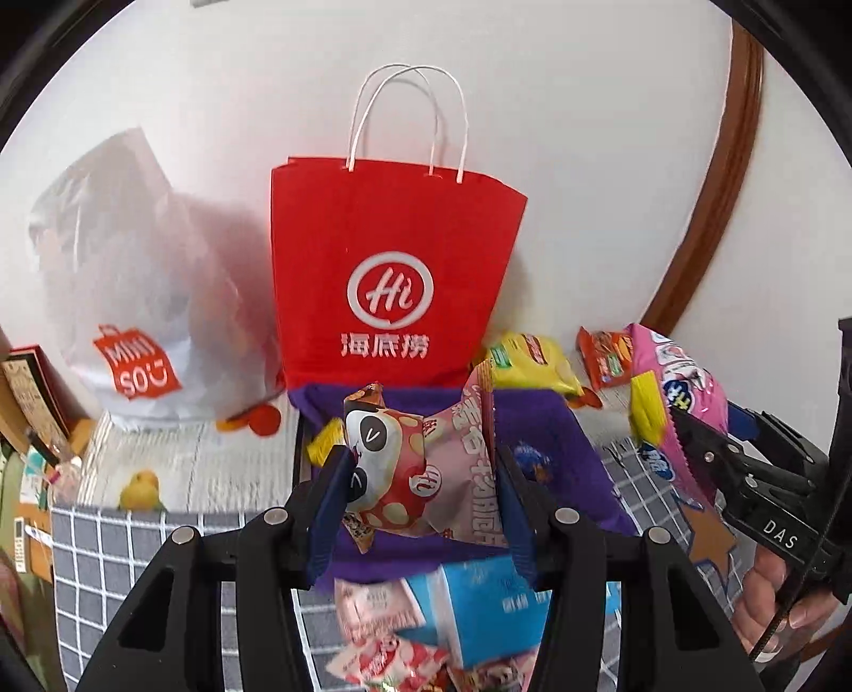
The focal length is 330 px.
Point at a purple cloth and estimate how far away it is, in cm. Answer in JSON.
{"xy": [533, 417], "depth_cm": 41.9}
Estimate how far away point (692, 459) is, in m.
0.116
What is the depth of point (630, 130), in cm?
30.3
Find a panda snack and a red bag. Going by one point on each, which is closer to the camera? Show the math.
Panda snack: at (424, 471), depth ≈ 10.3 cm
Red bag: at (392, 258), depth ≈ 28.7 cm
Depths: 10.3 < 28.7
Closer to the camera: panda snack
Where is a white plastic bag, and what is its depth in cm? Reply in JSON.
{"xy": [155, 328], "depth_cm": 21.3}
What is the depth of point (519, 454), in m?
0.360
